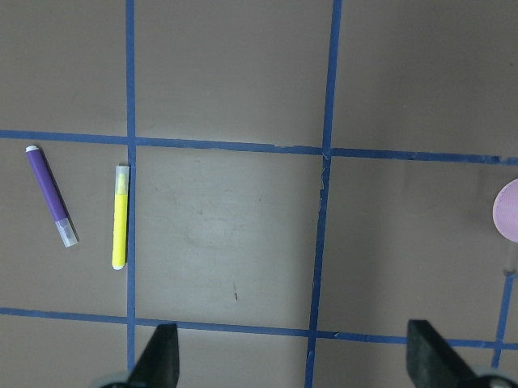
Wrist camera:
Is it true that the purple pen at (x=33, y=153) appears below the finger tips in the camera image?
no
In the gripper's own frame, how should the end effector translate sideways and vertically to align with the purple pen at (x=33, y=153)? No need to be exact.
30 centimeters to the left, then 8 centimeters up
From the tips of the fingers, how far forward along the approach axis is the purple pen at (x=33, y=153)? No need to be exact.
31 centimeters
